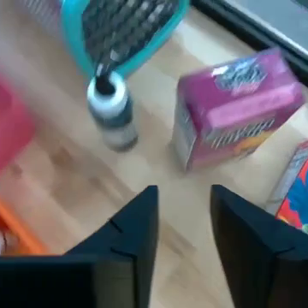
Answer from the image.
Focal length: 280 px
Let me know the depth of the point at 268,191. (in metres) around 0.273 metres
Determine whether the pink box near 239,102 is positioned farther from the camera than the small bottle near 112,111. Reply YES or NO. NO
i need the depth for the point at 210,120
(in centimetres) around 16.4 centimetres
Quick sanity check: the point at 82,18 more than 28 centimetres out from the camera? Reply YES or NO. NO
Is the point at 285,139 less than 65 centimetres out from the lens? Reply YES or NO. YES
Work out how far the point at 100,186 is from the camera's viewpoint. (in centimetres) around 27.7 centimetres
